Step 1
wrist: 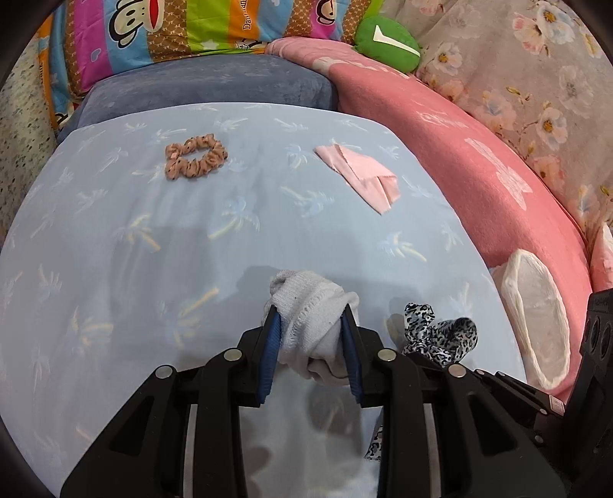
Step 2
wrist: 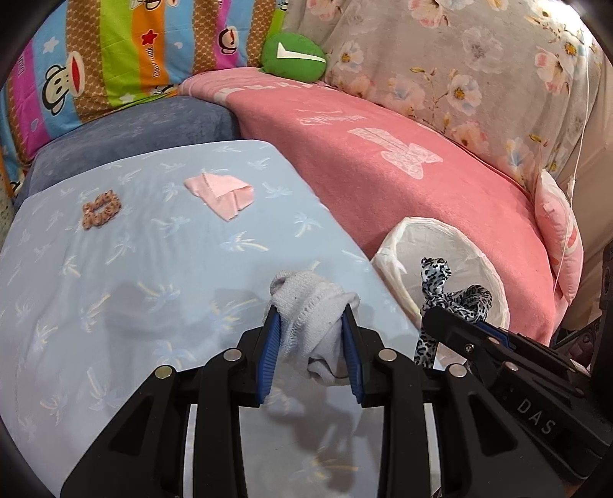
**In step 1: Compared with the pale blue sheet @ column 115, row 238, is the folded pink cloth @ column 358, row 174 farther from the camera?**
Yes

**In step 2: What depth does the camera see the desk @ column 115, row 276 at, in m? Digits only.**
0.200

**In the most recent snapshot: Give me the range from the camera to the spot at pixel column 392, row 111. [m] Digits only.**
0.889

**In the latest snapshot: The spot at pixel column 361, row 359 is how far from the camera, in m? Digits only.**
0.076

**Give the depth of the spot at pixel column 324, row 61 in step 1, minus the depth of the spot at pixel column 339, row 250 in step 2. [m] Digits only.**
0.256

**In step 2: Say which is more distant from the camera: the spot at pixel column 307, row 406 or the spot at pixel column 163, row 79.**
spot at pixel column 163, row 79

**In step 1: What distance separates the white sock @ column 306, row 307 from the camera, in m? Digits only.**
0.104

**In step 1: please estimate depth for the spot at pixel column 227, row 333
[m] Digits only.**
0.145

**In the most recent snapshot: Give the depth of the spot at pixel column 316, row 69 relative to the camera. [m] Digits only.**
0.964

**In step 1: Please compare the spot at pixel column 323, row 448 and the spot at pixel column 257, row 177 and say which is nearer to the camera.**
spot at pixel column 323, row 448

